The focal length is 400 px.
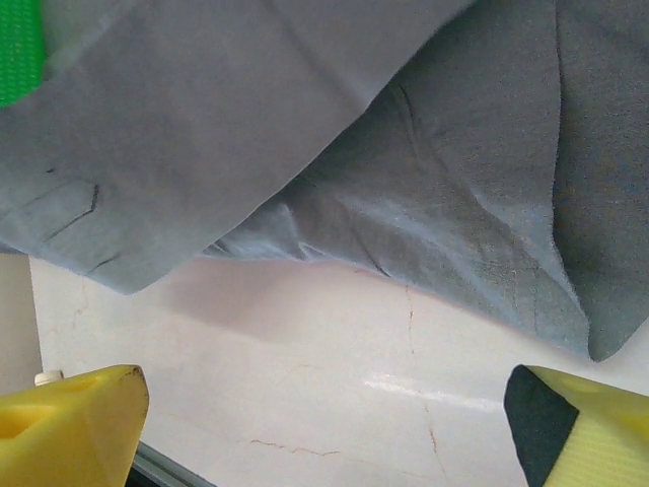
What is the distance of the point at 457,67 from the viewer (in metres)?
0.203

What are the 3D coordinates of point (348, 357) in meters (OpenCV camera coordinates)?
(0.017, 0.076, 0.266)

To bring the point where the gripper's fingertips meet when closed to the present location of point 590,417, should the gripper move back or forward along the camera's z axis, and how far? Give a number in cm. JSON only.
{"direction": "back", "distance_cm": 2.7}

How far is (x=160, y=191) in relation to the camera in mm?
232

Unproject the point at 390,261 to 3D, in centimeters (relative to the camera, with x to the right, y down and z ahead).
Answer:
(4.0, 1.0, 23.6)

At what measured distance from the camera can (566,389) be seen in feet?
0.257

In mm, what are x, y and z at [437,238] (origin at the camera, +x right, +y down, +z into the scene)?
(61, -2, 211)

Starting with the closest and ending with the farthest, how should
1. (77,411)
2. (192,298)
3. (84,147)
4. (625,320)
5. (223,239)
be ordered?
1. (77,411)
2. (625,320)
3. (84,147)
4. (223,239)
5. (192,298)

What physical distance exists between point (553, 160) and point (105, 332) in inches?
19.97

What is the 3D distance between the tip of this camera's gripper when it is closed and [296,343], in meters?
0.204

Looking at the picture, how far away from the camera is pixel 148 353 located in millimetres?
430

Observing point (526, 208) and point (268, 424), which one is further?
point (268, 424)

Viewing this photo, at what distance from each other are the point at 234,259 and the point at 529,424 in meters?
0.263

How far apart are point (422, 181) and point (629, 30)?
0.344ft

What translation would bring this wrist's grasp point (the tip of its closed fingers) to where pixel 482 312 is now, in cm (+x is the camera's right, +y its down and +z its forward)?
(8.2, 0.3, 11.4)

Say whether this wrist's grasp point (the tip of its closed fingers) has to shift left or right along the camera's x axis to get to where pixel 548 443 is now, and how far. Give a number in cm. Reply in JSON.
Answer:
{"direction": "right", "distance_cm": 4.4}

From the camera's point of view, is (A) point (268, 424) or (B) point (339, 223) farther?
(A) point (268, 424)

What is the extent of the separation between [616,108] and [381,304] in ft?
0.496

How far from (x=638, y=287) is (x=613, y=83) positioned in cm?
8.7

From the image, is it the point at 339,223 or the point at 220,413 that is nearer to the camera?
the point at 339,223

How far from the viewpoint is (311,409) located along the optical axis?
292 mm

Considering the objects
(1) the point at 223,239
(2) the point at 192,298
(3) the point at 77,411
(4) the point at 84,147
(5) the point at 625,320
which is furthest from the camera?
(2) the point at 192,298

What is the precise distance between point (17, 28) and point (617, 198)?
2.055 feet

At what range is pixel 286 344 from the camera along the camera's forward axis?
299 millimetres

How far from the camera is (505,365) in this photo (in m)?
0.204

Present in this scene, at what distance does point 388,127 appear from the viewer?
9.03 inches

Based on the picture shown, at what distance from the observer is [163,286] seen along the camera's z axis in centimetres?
39.5
